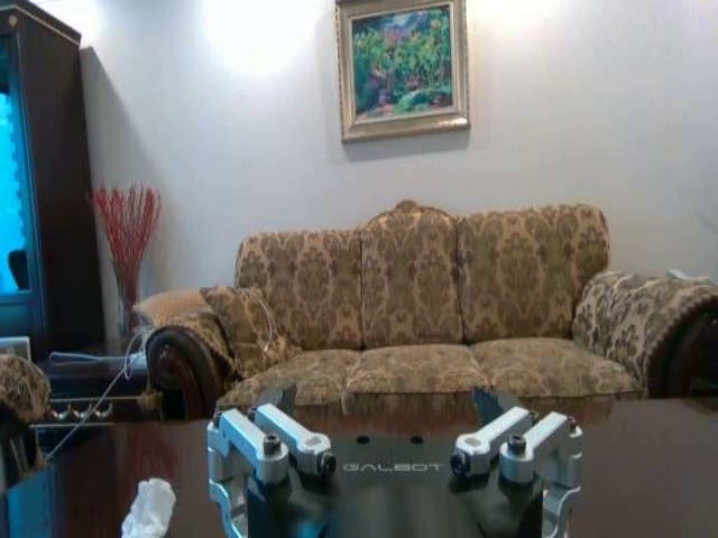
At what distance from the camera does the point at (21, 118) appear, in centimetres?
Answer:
It's about 210.9 centimetres away.
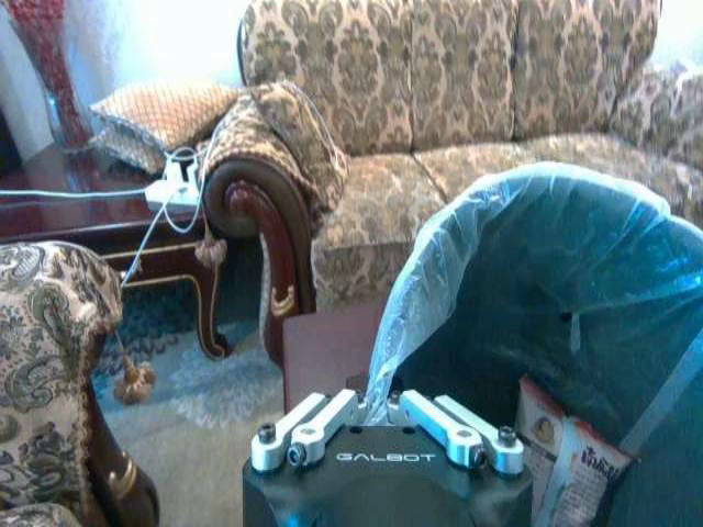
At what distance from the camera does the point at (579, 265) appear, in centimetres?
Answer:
It's about 25.0 centimetres away.
